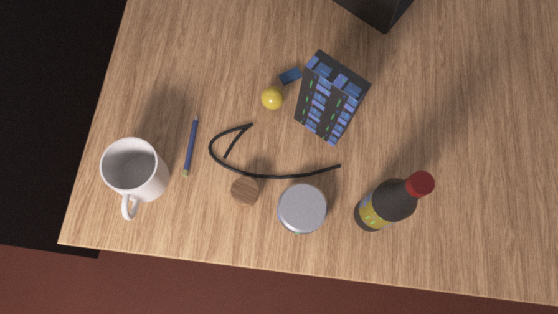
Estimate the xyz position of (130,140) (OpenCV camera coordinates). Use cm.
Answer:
(-23.6, -2.6, 62.5)

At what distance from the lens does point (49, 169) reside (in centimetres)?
91.5

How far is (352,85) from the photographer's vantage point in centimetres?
55.3

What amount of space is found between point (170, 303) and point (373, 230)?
0.818 metres

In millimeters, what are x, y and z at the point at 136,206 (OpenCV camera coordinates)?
(-235, 82, 649)

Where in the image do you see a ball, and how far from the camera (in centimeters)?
[273, 98], 70.4 centimeters

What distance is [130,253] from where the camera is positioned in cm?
125.8

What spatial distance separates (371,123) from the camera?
743 millimetres

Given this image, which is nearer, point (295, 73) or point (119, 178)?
point (119, 178)

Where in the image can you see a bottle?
[392, 201]

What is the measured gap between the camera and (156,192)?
0.658 m

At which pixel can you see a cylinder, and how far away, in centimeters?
(245, 192), 65.3 centimeters

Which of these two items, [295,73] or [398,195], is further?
[295,73]

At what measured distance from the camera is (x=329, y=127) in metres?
0.668

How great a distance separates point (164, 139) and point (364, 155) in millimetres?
365

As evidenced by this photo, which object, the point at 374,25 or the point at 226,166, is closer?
the point at 226,166

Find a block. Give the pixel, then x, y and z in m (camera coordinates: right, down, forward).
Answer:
[290,76], at (0.022, -0.154, 0.752)

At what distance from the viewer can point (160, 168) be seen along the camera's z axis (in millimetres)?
628

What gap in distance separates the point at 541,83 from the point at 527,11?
0.563 ft

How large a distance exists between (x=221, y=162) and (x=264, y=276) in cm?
67.4

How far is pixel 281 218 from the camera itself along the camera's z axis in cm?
64.7
